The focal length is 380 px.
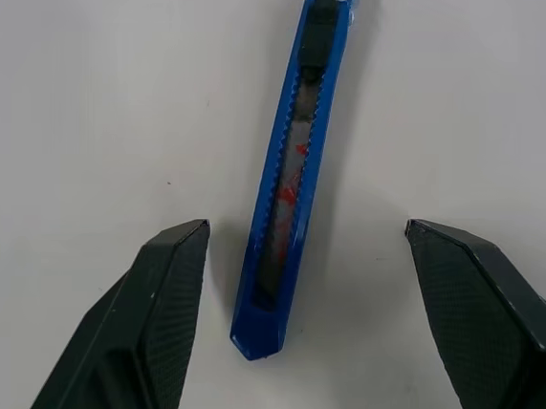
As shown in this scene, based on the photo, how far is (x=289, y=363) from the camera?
100mm

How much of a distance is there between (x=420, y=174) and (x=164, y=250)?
69 millimetres

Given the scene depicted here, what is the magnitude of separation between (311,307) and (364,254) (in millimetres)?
20

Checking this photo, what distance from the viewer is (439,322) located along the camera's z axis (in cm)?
8.1

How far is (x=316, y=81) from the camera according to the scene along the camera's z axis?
103mm

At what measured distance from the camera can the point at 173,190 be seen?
0.362ft

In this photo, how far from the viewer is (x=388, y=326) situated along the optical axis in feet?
0.322

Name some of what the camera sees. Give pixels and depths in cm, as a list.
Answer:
- blue cutter (294, 166): 10.2 cm

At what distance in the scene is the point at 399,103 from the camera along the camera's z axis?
0.340 feet

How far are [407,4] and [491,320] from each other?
0.089 metres

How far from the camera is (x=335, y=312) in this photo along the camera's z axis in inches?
3.96

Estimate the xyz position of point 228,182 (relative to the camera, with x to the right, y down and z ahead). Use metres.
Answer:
(-0.013, -0.006, 0.108)

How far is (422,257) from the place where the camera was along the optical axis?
93 mm

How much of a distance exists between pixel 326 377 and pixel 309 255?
0.032 m

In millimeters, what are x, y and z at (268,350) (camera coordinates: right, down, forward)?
(-1, 37, 95)
